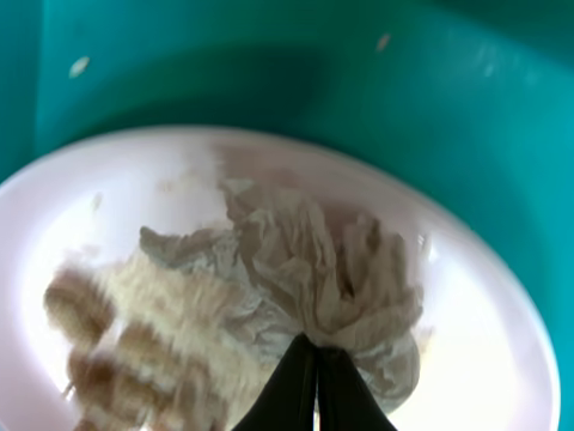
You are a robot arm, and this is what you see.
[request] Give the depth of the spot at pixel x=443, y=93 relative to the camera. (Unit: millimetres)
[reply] 90
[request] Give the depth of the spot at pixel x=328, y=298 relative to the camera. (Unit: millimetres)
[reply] 96
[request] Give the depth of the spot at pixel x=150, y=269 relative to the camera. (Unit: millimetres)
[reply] 123
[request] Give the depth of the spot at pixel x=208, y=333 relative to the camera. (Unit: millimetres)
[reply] 119
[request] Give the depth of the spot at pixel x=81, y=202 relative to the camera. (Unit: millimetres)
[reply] 117
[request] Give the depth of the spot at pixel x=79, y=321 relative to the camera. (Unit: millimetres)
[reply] 131
